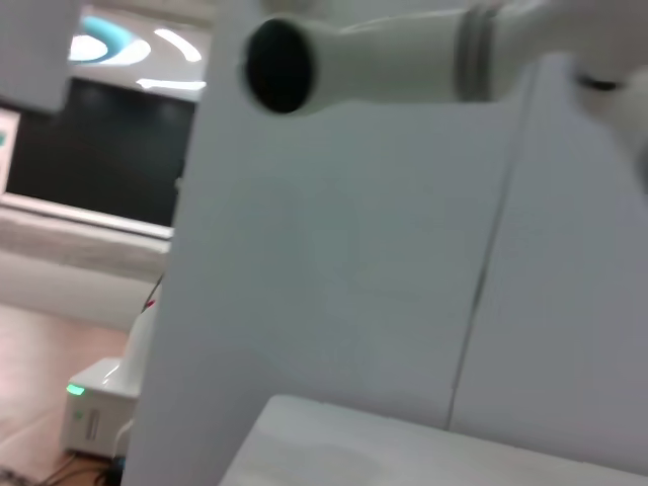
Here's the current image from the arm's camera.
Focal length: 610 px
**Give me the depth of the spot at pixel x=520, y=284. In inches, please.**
27.0 in.

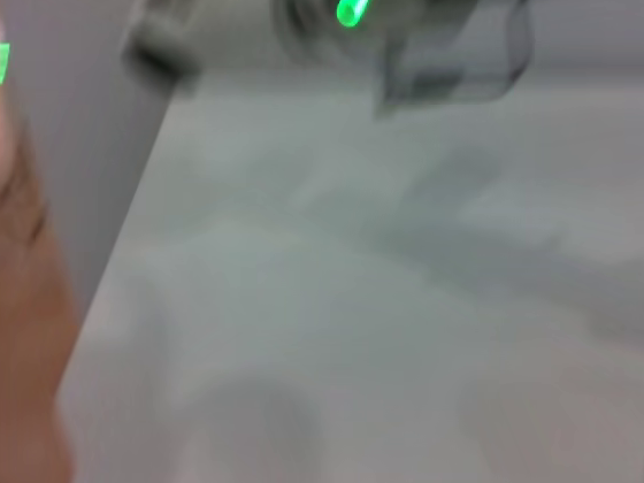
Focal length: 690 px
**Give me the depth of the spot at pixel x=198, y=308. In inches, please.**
16.7 in.

